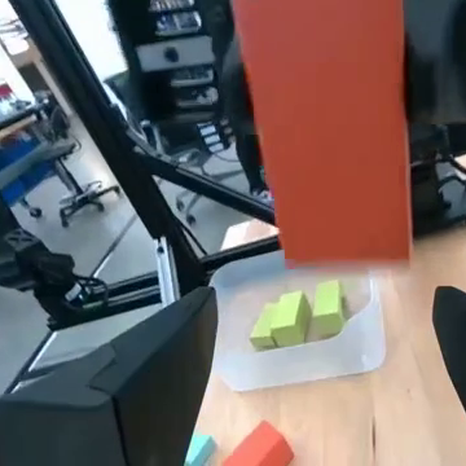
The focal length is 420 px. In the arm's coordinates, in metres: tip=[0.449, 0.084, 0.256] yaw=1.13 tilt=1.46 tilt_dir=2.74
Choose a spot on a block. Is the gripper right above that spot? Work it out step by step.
Block: at (326, 130)
Spot straight below the gripper: (333, 298)
Offset right in the image ~ 0.013 m
Offset up in the image ~ -0.005 m (measured parallel to the ground, though from here the point appears above the landing spot)
Image right, in the arm's axes = (cos(yaw), sin(yaw)) = (cos(1.13), sin(1.13)) = (0.427, 0.904)
Image up, in the arm's axes = (-sin(yaw), cos(yaw)) = (-0.904, 0.427)
Move = offset right * image right + offset up * image up = 0.013 * (0.427, 0.904) + (-0.005) * (-0.904, 0.427) = (0.010, 0.010) m
New position = tip + move = (0.449, 0.084) + (0.010, 0.010) = (0.459, 0.094) m
Distance to move = sqrt(0.010**2 + 0.010**2) = 0.014 m
Lined up (within 0.02 m)? 0.014 < 0.02, so yes
